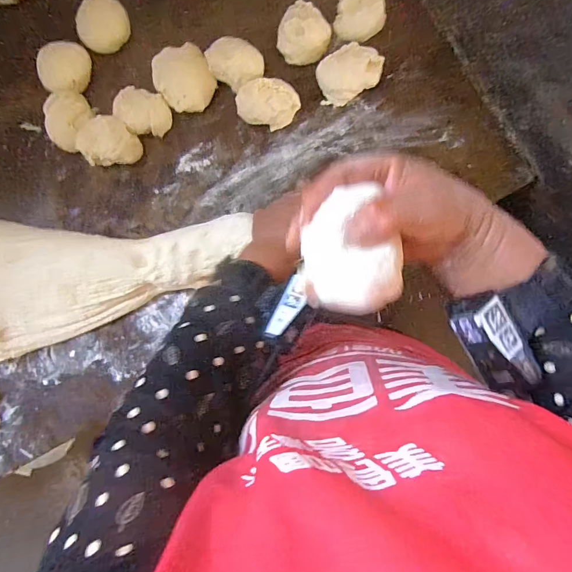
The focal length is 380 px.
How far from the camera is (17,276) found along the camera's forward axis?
48.4cm

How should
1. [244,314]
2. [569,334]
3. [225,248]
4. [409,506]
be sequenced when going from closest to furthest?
[409,506] < [569,334] < [244,314] < [225,248]

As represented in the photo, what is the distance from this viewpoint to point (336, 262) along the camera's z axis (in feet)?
0.802

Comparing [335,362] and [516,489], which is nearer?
[516,489]

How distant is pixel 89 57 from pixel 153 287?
0.373 metres

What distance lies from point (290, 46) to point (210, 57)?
0.113 meters

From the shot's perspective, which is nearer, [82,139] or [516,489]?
[516,489]

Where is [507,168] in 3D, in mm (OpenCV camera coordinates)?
(306, -164, 541)

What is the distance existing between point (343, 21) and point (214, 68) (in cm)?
19.1

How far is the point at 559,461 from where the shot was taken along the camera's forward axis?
0.653ft

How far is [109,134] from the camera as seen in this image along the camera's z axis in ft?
1.631

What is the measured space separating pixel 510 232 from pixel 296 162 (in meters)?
0.332

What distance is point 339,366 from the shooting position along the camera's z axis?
0.330 meters

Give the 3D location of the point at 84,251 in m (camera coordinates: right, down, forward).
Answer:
(-0.272, -0.047, 0.490)

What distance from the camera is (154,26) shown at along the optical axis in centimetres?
56.5

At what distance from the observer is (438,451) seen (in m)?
0.212

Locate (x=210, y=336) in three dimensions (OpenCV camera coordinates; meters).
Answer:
(-0.061, 0.040, 0.297)

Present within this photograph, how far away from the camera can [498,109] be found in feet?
1.757

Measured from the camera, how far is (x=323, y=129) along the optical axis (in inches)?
21.05

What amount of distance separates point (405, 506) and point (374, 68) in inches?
20.60

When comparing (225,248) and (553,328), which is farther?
(225,248)

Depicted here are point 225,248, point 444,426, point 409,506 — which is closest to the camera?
point 409,506

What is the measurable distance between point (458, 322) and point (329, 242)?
0.098m
